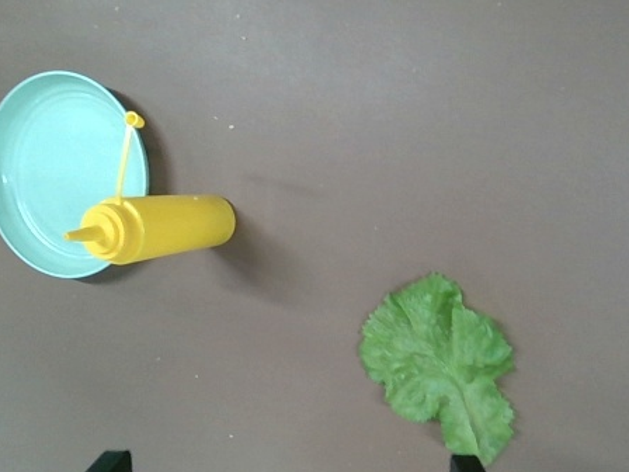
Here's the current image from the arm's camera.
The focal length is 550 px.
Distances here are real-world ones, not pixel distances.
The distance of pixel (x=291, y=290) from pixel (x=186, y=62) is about 22.9 centimetres.
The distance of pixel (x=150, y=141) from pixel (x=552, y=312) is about 38.9 centimetres.
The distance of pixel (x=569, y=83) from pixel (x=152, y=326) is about 43.0 centimetres.
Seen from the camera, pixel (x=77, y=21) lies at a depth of 54.6 centimetres.
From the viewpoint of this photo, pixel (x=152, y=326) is 54.5 centimetres away.
